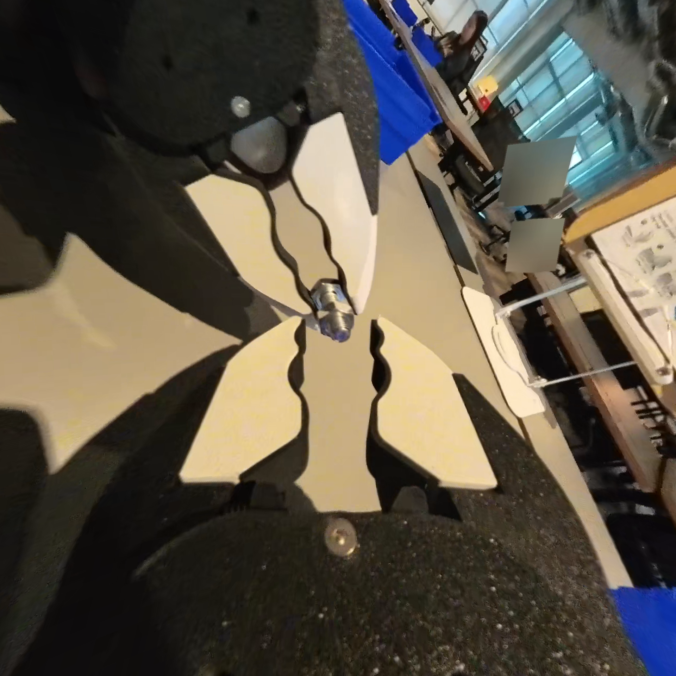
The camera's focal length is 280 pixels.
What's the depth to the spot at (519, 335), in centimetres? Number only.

215.3

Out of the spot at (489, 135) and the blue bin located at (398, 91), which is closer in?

blue bin located at (398, 91)

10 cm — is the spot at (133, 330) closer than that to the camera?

no

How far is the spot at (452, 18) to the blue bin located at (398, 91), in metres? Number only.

7.132

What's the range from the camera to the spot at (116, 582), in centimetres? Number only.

4.6

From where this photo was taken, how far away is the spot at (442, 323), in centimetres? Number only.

39.3

